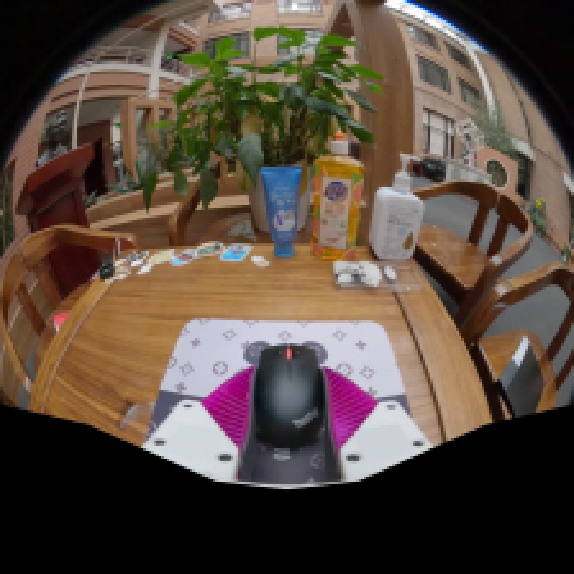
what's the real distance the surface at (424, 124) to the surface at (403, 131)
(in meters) 6.020 meters
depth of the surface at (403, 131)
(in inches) 40.2 inches
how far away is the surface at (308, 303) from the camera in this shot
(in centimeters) 30.7 centimeters
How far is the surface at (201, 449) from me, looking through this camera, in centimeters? 6.4 centimeters
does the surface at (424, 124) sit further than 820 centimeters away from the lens no
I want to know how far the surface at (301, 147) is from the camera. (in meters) 0.686 meters
